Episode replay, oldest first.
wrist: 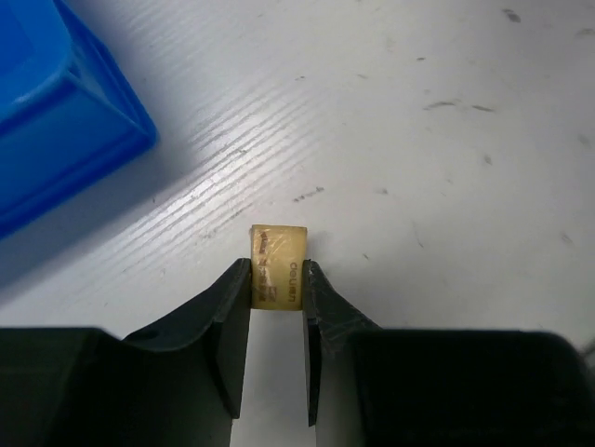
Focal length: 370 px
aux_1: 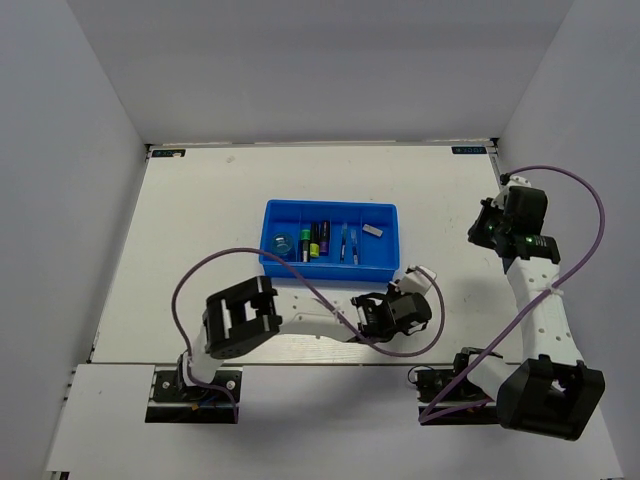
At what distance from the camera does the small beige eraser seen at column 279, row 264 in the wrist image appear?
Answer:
approx. 0.150 meters
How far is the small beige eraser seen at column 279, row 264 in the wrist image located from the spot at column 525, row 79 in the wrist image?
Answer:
approx. 0.156 meters
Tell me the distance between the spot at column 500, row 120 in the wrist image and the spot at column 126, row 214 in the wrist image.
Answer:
approx. 0.192 meters
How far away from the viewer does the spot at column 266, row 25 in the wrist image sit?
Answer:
approx. 0.181 meters
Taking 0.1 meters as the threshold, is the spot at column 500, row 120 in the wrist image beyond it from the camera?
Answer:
yes
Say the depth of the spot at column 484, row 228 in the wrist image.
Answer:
approx. 0.181 meters
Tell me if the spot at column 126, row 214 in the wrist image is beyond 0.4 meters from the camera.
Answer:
no
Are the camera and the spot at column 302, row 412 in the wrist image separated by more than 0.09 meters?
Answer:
yes
